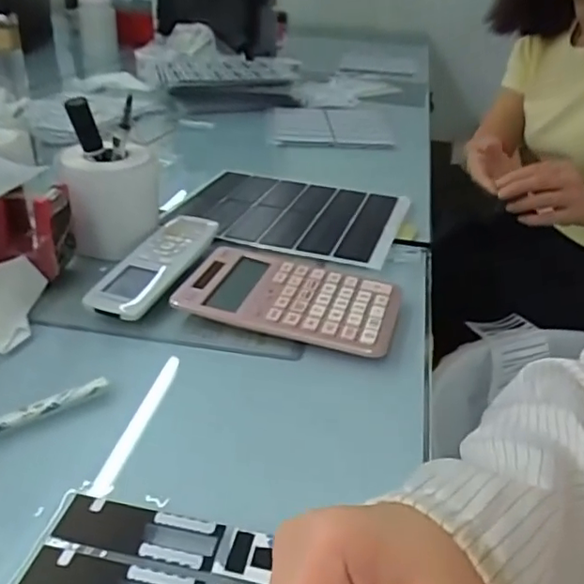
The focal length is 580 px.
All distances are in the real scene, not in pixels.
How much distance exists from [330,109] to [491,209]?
0.361 m

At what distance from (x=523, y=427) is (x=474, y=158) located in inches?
20.90

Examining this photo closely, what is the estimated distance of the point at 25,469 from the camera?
1.215 feet

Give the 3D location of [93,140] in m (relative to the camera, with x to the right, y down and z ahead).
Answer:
(-0.181, -0.138, 0.530)

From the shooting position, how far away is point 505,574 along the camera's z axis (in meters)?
0.178

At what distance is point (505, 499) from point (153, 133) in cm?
80.1

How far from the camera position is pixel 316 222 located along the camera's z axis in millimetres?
628

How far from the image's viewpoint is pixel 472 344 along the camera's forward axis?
82.4 cm

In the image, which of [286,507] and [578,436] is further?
[286,507]

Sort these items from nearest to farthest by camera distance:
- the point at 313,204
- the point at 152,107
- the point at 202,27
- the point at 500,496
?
the point at 500,496 < the point at 313,204 < the point at 152,107 < the point at 202,27

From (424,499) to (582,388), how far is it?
0.198m

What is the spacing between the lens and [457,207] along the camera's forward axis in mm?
972

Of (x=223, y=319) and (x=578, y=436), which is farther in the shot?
(x=223, y=319)

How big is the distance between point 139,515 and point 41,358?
0.177 m

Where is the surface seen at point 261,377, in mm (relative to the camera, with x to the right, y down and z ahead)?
(-23, 64, 433)

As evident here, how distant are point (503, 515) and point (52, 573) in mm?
217

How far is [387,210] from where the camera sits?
0.684 meters

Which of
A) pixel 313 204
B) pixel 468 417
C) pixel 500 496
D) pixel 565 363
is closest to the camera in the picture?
pixel 500 496

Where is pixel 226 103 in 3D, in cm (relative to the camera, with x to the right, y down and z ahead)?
(-11.7, -33.8, 104.4)

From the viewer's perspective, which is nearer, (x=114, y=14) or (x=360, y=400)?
(x=360, y=400)

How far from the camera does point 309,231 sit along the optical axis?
23.53 inches

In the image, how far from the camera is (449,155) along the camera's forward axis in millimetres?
2359

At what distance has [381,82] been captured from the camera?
4.424 ft
